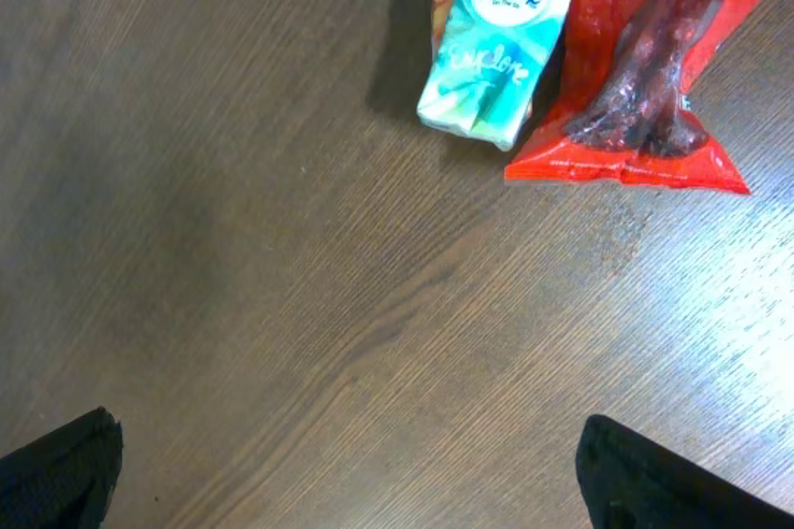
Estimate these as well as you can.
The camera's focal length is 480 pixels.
In the gripper's forward direction, the gap from the tips to the red pkt measures sixteen centimetres.
The teal carton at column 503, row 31 is positioned to the gripper's right.
For a straight-on approach to the red pkt, shift the end effector thirteen centimetres to the right and three centimetres up.
In the wrist camera image, the vertical offset of the teal carton from the gripper's pointing line is eight centimetres up.
Along the gripper's pointing direction, the teal carton lies ahead of the fingertips by nineteen centimetres.
